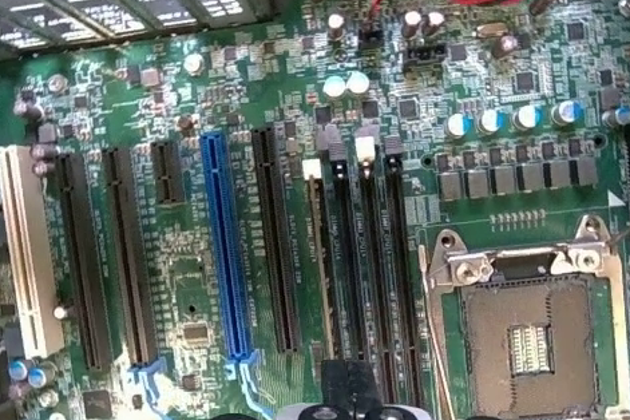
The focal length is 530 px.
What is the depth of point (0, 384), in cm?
21.7
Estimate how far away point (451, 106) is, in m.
0.206
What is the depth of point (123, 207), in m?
0.207
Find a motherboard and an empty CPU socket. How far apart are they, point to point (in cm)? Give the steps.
Motherboard: at (212, 100), depth ≈ 21.3 cm
Empty CPU socket: at (529, 343), depth ≈ 20.8 cm
Difference across the image ≈ 16.0 cm
Depth difference = 21.3 - 20.8 = 0.5 cm
Distance = √(difference across the image² + depth difference²) = √(16.0² + 0.5²) = 16.0 cm
